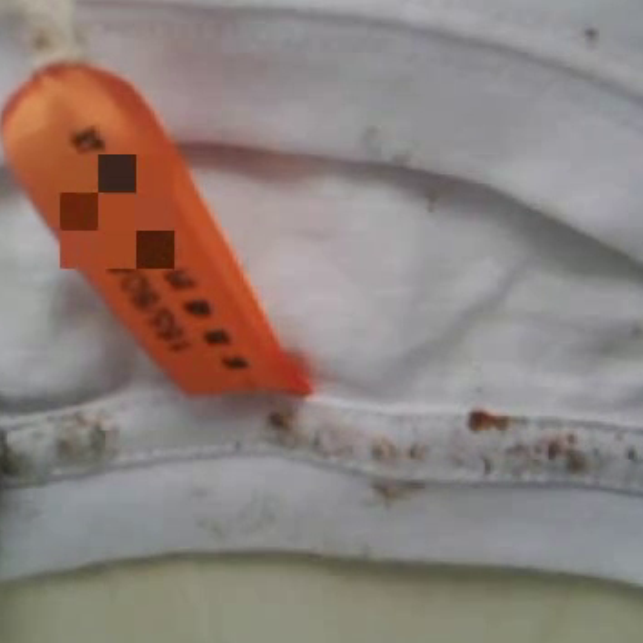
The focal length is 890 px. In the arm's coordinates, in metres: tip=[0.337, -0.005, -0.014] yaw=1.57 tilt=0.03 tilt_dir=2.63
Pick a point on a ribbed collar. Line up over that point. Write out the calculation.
Ribbed collar: at (375, 456)
Going straight down, the gripper lands at: (345, 430)
Error right in the image ≈ 0.004 m
Error up in the image ≈ -0.004 m
Image right, in the arm's axes = (cos(yaw), sin(yaw)) = (cos(1.57), sin(1.57)) = (0.001, 1.000)
Image up, in the arm's axes = (-sin(yaw), cos(yaw)) = (-1.000, 0.001)
Move = error right · image right + error up · image up = 0.004 · (0.001, 1.000) + (-0.004) · (-1.000, 0.001) = (0.004, 0.004) m
Target = tip + move = (0.337, -0.005) + (0.004, 0.004) = (0.341, -0.001) m
Length of the move = √(0.004² + 0.004²) = 0.006 m
Lined up before the move (within 0.02 m)? 0.006 < 0.02, so yes
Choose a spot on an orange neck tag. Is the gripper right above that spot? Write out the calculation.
Orange neck tag: at (148, 238)
Going straight down, the gripper lands at: (345, 430)
Error right in the image ≈ -0.023 m
Error up in the image ≈ 0.033 m
Image right, in the arm's axes = (cos(yaw), sin(yaw)) = (cos(1.57), sin(1.57)) = (0.001, 1.000)
Image up, in the arm's axes = (-sin(yaw), cos(yaw)) = (-1.000, 0.001)
Move = error right · image right + error up · image up = -0.023 · (0.001, 1.000) + 0.033 · (-1.000, 0.001) = (-0.033, -0.023) m
Target = tip + move = (0.337, -0.005) + (-0.033, -0.023) = (0.304, -0.028) m
Length of the move = √((-0.033)² + (-0.023)²) = 0.040 m
Lined up (within 0.02 m)? 0.040 ≥ 0.02, so no
